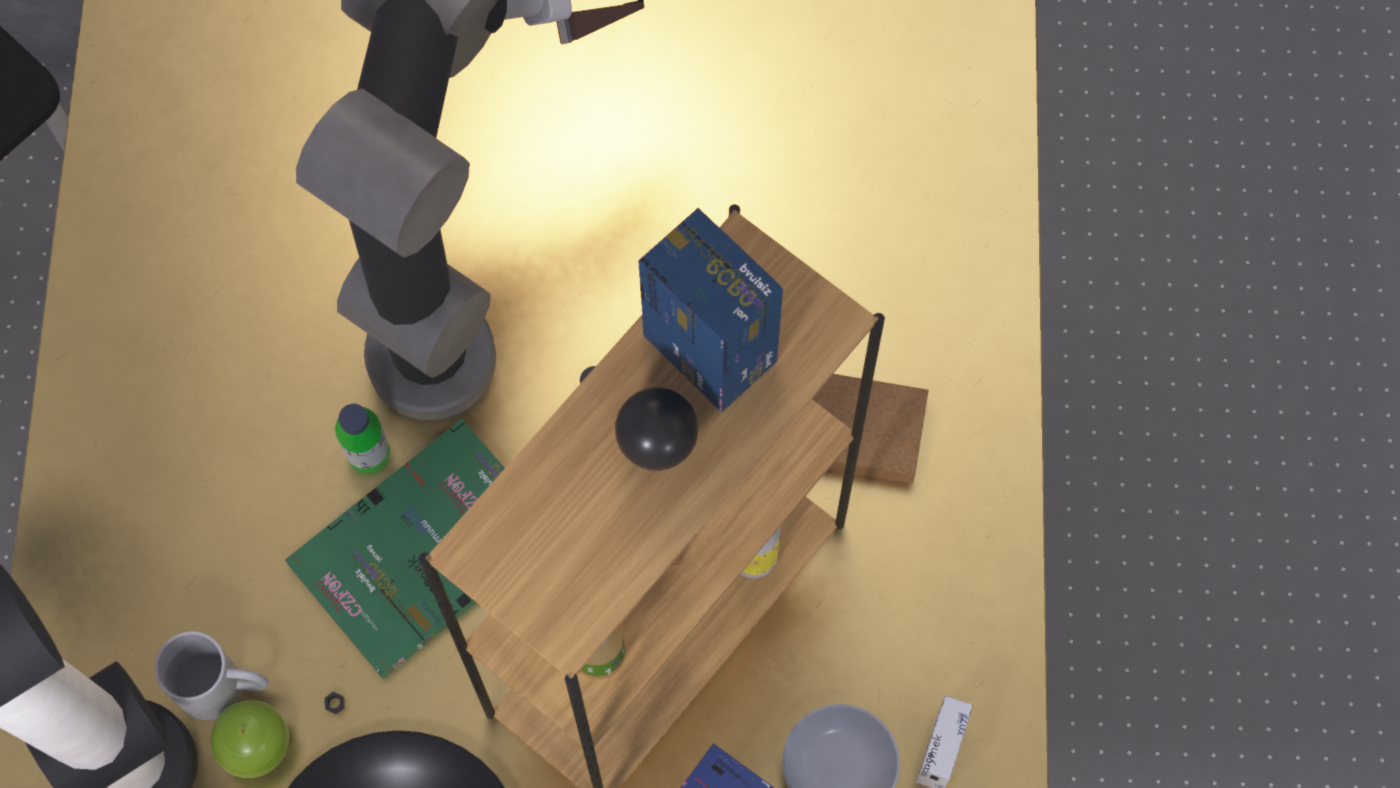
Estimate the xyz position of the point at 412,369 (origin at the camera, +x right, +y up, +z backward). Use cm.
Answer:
(-30.3, 2.6, -257.4)

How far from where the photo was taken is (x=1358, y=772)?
3379mm

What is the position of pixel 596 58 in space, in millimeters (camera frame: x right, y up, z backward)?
(-118, 382, -2780)

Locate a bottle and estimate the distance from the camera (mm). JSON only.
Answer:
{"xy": [362, 438], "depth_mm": 2535}

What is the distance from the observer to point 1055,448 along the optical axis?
11.587 feet

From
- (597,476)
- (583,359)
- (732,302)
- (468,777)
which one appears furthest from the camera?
(583,359)

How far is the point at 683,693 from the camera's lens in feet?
8.323

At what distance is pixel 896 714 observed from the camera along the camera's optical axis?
8.319 feet

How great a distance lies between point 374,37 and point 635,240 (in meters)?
0.513

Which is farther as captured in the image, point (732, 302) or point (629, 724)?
point (629, 724)

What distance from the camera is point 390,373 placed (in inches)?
103.20

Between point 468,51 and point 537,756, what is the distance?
72.6 cm

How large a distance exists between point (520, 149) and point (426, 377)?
310 mm

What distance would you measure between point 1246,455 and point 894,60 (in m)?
1.050

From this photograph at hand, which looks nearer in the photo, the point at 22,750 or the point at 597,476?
the point at 597,476

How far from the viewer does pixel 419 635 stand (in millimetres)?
2548

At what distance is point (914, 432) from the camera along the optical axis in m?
2.602

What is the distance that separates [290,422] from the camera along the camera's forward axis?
2.640 metres
